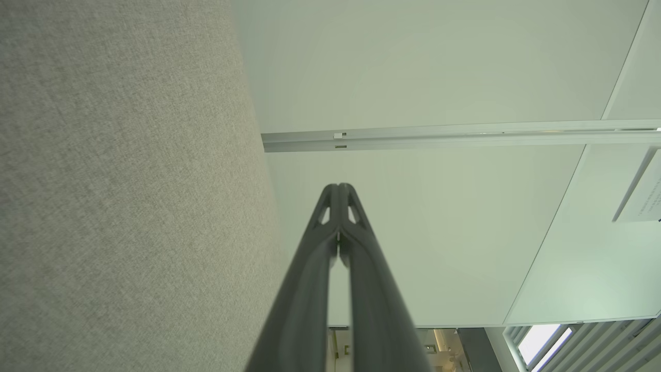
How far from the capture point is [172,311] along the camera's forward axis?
19.1cm

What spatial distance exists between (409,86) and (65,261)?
665 mm

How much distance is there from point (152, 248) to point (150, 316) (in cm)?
4.8

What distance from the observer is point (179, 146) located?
0.206 meters

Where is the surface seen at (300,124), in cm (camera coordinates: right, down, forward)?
(-9.5, -14.3, 71.2)

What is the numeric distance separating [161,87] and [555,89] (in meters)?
0.810

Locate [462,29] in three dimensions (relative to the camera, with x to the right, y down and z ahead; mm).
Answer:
(290, -329, 562)

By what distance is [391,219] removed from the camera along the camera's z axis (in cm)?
84.2

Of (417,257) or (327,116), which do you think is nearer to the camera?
(327,116)

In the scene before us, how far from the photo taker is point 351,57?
2.017ft

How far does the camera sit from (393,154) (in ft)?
2.402

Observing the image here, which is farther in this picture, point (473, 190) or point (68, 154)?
point (473, 190)

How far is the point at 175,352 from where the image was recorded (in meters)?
0.192

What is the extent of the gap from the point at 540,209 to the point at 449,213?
284 millimetres

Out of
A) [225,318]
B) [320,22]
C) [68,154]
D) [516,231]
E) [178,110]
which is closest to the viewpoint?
[68,154]

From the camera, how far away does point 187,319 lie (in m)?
0.208

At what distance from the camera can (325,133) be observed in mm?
714

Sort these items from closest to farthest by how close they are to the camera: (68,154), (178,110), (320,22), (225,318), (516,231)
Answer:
1. (68,154)
2. (178,110)
3. (225,318)
4. (320,22)
5. (516,231)

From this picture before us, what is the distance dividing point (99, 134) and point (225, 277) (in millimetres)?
188

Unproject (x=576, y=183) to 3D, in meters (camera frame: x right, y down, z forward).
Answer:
(0.727, 0.027, 0.735)

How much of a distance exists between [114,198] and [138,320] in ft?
0.278

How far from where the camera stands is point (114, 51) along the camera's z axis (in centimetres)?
14.7

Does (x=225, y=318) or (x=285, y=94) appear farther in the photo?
(x=285, y=94)
